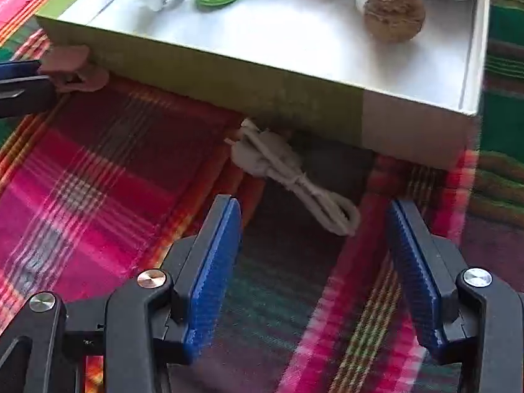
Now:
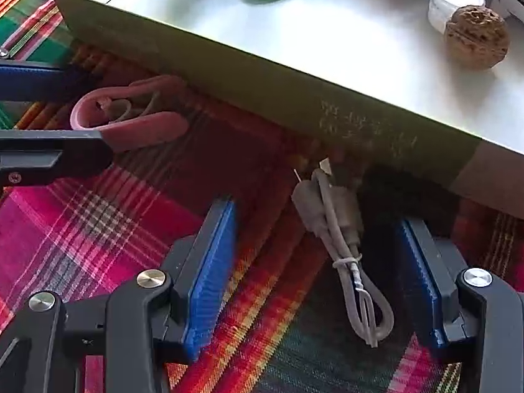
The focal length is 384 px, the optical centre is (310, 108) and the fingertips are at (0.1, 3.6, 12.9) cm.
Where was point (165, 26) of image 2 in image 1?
[130, 36]
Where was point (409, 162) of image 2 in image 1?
[331, 126]
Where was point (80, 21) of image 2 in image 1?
[63, 42]
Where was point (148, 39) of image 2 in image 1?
[118, 50]
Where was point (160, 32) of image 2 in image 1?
[127, 42]
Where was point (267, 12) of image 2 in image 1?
[217, 17]
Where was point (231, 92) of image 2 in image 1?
[183, 85]
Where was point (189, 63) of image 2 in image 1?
[151, 65]
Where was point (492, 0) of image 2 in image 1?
out of view
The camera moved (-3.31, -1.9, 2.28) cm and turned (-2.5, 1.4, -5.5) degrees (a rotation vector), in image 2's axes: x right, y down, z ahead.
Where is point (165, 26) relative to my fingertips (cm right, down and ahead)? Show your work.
In image 1: (130, 36)
Lens distortion: too large to triangulate
Depth by eye: about 13.1 cm
Right of the camera: about -5.3 cm
Down from the camera: about -3.0 cm
From the fingertips = (right, down, depth) - fingertips = (-5.3, -3.0, 13.1) - (0.1, 3.6, 12.9) = (-5.4, -6.6, 0.2) cm
Between the fingers? no
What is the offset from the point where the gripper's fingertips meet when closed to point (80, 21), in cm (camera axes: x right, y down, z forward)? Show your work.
In image 1: (63, 42)
Lens distortion: too large to triangulate
Depth by eye: about 16.3 cm
Right of the camera: about -11.5 cm
Down from the camera: about -4.4 cm
From the fingertips = (right, down, depth) - fingertips = (-11.5, -4.4, 16.3) - (0.1, 3.6, 12.9) = (-11.6, -8.0, 3.4) cm
Between the fingers? no
